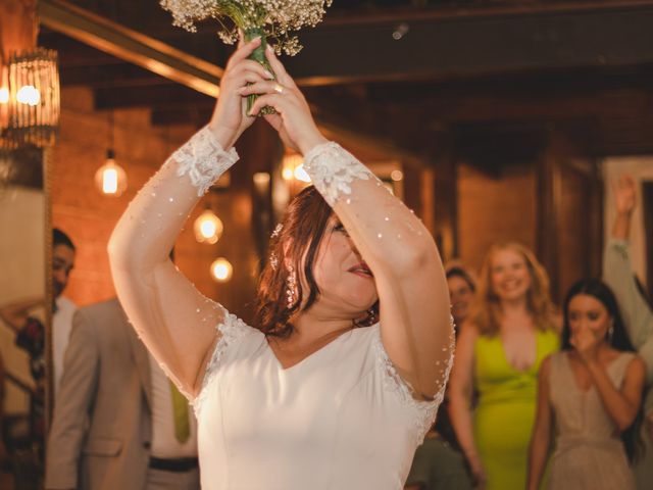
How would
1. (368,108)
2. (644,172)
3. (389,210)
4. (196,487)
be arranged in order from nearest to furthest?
(389,210) < (196,487) < (368,108) < (644,172)

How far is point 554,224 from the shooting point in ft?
34.0

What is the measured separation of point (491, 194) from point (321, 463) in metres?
11.2

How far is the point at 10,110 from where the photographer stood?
168 inches

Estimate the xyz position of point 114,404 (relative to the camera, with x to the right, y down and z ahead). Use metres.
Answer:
(-0.82, 0.62, 4.43)

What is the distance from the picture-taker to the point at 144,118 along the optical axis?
28.3 ft

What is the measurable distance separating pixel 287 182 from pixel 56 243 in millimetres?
3205

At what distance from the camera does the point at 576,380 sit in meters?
4.81

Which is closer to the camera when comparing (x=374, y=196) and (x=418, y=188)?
(x=374, y=196)

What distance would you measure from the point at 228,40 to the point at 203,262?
754cm

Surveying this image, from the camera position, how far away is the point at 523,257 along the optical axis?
5656 mm

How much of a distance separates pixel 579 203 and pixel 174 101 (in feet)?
16.9

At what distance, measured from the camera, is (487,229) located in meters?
12.9

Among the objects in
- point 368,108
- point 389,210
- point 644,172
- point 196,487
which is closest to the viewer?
point 389,210

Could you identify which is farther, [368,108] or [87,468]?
[368,108]

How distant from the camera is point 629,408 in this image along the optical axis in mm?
4703

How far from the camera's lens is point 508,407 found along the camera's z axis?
5.28m

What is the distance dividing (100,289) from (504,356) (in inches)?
84.2

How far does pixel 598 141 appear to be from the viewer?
11.7 meters

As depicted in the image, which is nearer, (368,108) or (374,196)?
(374,196)

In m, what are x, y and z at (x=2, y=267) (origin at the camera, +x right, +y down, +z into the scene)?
(-1.28, 0.09, 4.54)

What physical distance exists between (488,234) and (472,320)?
739 centimetres

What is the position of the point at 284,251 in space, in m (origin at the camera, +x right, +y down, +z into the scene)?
(-0.08, 0.01, 2.12)
